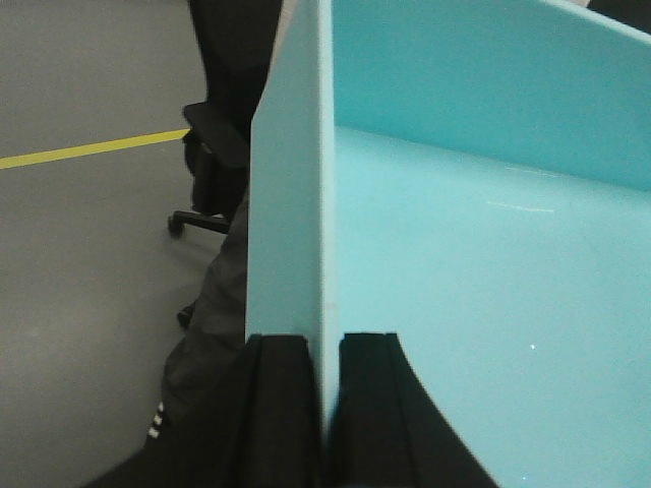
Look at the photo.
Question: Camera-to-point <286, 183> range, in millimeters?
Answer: 138

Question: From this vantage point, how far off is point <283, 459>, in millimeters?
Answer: 72

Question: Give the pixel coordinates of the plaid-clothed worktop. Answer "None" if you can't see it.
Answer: None

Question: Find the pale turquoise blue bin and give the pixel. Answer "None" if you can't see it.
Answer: <488, 255>

